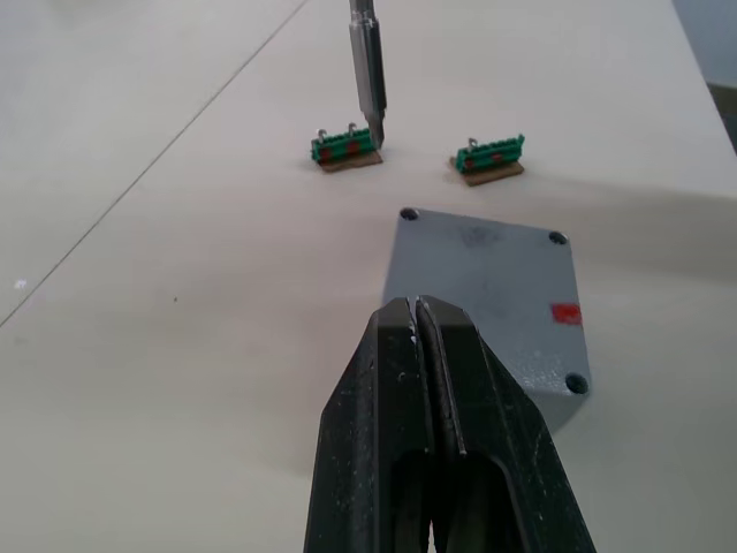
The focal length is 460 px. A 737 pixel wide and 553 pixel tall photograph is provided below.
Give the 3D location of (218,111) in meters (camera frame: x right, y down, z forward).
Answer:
(-0.115, -0.125, 0.346)

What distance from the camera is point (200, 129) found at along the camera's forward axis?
32.9 cm

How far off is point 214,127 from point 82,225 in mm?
116

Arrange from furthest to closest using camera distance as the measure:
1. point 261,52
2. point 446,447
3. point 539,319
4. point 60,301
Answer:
point 261,52 > point 60,301 > point 539,319 > point 446,447

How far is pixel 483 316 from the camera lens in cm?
15.7

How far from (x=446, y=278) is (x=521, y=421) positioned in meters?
0.11

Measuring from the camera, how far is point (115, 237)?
0.26 metres

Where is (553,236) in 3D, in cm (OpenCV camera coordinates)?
(7.5, -1.5, 18.4)

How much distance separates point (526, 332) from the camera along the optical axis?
0.500ft

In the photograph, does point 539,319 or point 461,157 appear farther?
point 461,157

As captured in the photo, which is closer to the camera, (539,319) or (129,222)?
(539,319)

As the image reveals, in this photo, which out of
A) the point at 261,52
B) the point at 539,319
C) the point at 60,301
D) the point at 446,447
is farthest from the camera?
the point at 261,52

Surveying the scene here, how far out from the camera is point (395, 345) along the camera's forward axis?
72 millimetres

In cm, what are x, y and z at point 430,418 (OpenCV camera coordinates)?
(0.8, 1.9, 6.1)

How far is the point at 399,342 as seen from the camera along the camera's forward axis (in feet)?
0.24

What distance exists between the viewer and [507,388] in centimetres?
6.7

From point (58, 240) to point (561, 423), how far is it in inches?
10.93

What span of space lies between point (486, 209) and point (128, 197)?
22.3 centimetres

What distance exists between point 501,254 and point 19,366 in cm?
22.2

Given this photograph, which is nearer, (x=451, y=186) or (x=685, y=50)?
(x=451, y=186)

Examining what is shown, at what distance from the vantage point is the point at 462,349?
7.1 cm

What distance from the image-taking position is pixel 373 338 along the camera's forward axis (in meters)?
0.07
